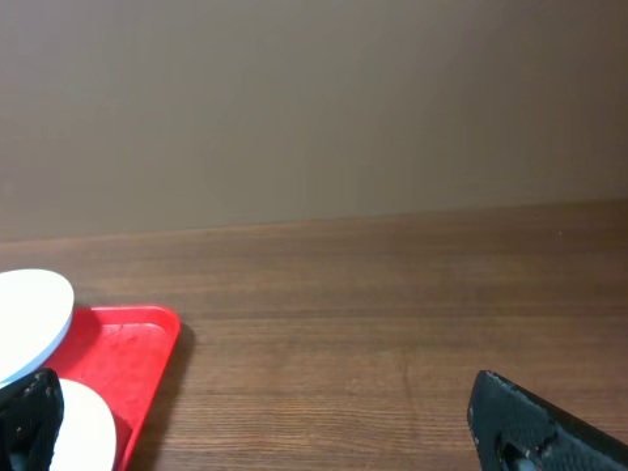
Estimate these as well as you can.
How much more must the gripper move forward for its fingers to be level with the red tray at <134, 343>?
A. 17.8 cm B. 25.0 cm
B. 25.0 cm
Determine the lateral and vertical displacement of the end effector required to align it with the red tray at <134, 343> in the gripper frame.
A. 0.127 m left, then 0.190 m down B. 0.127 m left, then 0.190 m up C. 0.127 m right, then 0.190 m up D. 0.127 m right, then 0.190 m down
A. 0.127 m left, then 0.190 m down
